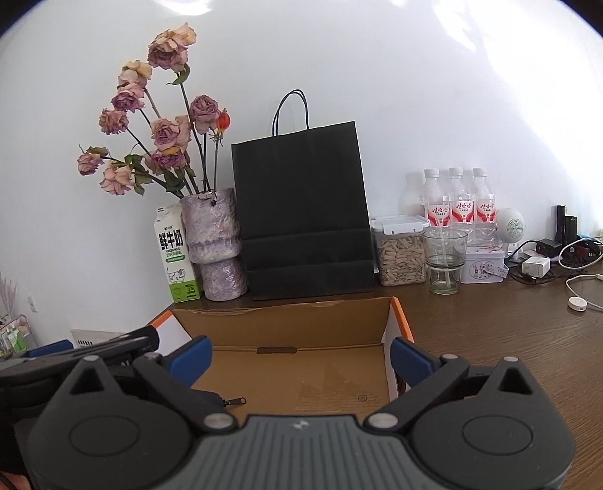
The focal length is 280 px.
Is point (258, 311) further back in the scene than point (266, 151)?
No.
Is point (219, 58) further back in the scene than point (484, 293)?
Yes.
Is point (421, 387) further back in the scene than point (453, 311)?
No.
Find the distance between point (131, 115) and the camera. Report lengths in centimeters. No need to be exact.
That's 60cm.
Estimate the real-world distance between point (266, 151) and point (219, 58). Report lengths in centimeters. No need to be exact.
I'd say 33cm.
